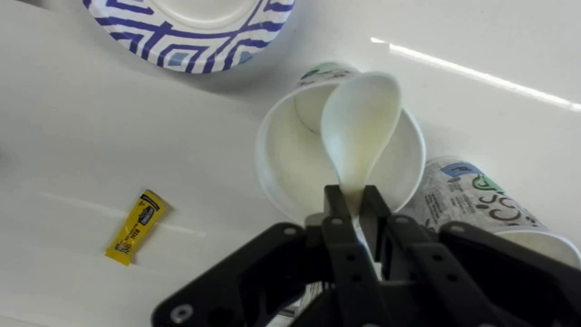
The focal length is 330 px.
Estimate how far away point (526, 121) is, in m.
0.27
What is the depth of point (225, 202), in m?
0.33
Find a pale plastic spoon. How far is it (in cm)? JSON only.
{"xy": [361, 118], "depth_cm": 15.1}
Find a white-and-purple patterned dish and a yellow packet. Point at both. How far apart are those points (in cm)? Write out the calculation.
White-and-purple patterned dish: pixel (206, 47), depth ≈ 23.4 cm
Yellow packet: pixel (136, 227), depth ≈ 34.1 cm
Difference in the image plane ≈ 17.7 cm
Depth difference = 34.1 − 23.4 = 10.7 cm
Total distance = √(difference in the image plane² + depth difference²) = √(17.7² + 10.7²) = 20.7 cm
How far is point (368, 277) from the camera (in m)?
0.09
